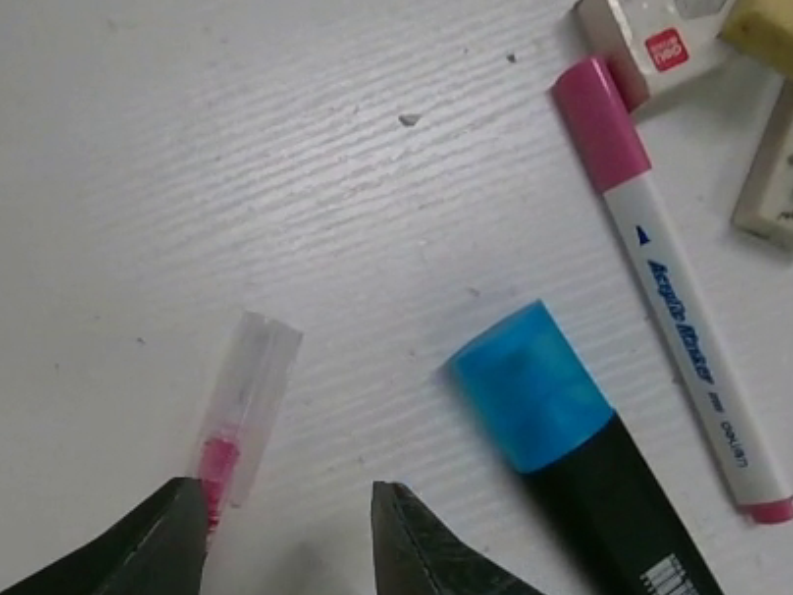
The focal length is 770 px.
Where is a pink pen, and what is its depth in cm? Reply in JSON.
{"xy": [252, 385], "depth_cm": 18.4}
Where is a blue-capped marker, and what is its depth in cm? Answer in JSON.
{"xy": [521, 376], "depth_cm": 17.5}
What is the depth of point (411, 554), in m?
0.10
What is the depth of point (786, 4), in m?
0.16
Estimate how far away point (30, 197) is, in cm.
17.9
